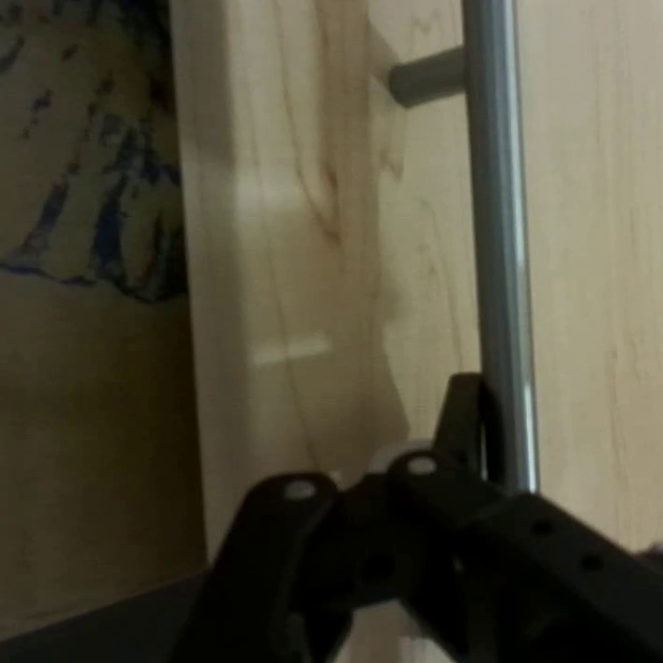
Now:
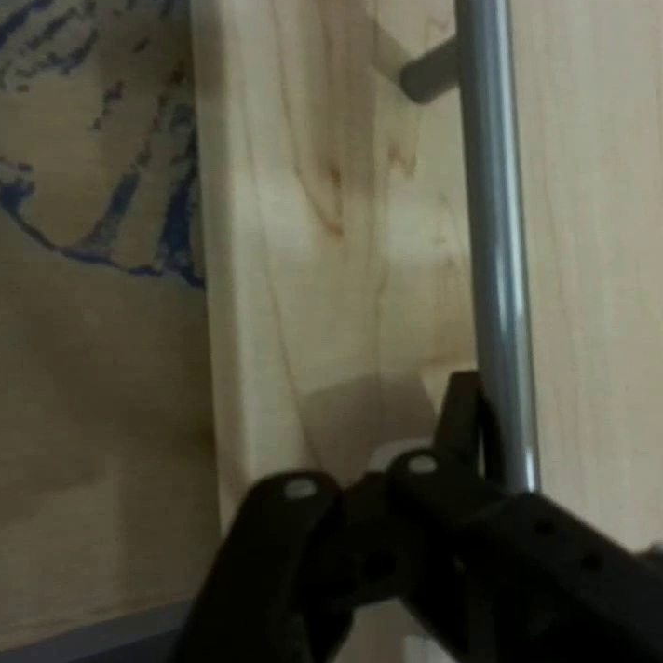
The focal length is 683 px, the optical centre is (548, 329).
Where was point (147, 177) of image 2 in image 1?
[78, 186]
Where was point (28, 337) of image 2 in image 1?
out of view
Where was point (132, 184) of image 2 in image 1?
[63, 194]
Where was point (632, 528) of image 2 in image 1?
hidden
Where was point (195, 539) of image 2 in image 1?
[129, 541]
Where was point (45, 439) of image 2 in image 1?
out of view
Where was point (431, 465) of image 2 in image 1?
on the gripper
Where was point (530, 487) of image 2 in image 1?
on the gripper
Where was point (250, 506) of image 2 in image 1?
on the gripper
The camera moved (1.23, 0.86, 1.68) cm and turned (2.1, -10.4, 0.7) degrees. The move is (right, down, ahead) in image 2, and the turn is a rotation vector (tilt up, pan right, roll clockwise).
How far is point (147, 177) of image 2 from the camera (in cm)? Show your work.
Match in image 1: (78, 186)
Lens distortion: small
With the camera's turn undone = (78, 186) rotated by (-2.1, 10.4, -0.7) degrees = (243, 229)
Parallax in x = 243 − 147 = 96 px
Pixels from centre = 243 − 548 = -305 px
Depth = (focal length × move right − pixels from centre × move ahead) ÷ parallax = (683 × 1.23 − (-305) × 1.68) ÷ 96 = (840.09 − (-512.4)) ÷ 96 = 1352.49 ÷ 96 = 14.1 cm
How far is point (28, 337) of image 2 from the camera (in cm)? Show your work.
Match in image 1: out of view, so can't triangulate
Depth by eye ≈ 12.7 cm
